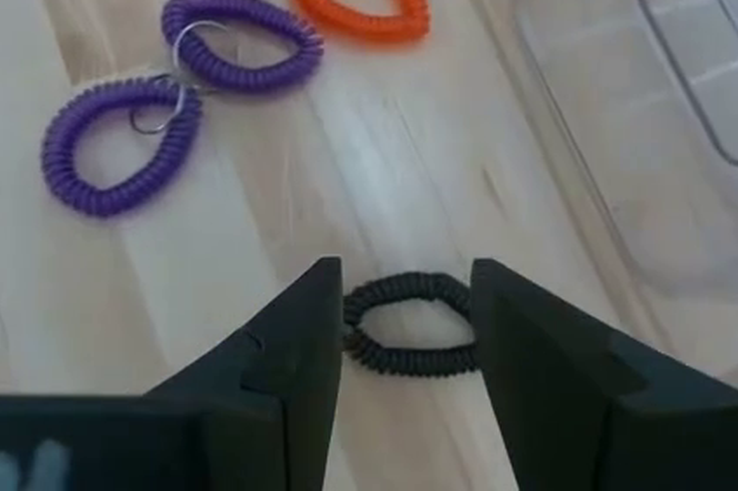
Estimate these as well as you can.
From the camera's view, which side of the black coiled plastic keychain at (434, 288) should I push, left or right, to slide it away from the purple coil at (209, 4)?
left
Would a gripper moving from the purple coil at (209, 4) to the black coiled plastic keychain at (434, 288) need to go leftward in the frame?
no
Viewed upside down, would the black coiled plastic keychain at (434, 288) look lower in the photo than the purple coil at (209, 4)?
no
